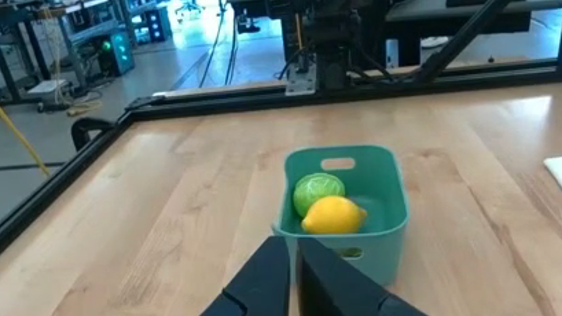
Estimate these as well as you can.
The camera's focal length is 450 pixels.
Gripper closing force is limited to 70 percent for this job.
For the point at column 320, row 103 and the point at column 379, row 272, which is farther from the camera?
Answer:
In terms of distance to the camera, between the point at column 320, row 103 and the point at column 379, row 272 the larger belongs to the point at column 320, row 103.
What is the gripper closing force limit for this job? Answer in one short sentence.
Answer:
The gripper closing force is limited to 70 percent.
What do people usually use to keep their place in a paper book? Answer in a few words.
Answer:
A bookmark
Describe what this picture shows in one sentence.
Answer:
A teal basket holding a green round item and a yellow lemon sits on a wooden table, with a dark gripper at the bottom edge and lab equipment in the background.
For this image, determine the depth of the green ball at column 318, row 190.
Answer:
The green ball at column 318, row 190 has a depth from the camera of 40.9 cm.
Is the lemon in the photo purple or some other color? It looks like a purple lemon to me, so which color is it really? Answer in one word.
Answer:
Yellow
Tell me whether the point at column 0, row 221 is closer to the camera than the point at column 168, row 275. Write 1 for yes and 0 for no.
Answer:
0
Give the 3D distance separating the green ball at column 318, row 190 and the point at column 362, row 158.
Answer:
Straight-line distance, the green ball at column 318, row 190 to the point at column 362, row 158: 6.3 cm.
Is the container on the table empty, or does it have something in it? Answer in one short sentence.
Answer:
The container has items in it.
